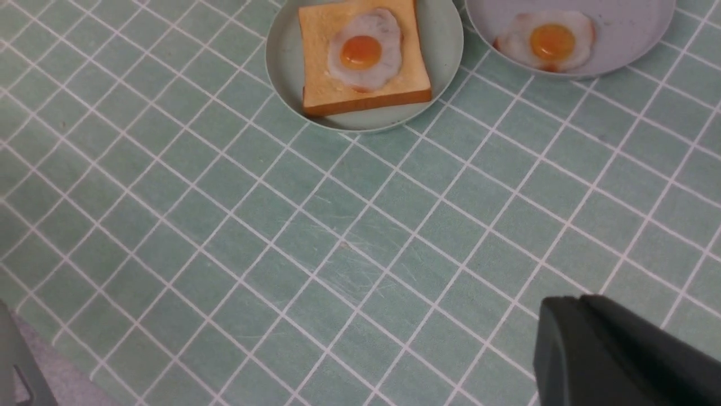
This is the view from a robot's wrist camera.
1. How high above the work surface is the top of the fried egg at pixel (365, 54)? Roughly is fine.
0.03 metres
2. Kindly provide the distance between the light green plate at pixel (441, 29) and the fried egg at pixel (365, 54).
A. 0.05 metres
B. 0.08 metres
B
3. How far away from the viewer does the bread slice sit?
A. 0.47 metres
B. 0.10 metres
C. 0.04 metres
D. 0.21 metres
A
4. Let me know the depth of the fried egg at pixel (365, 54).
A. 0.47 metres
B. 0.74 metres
A
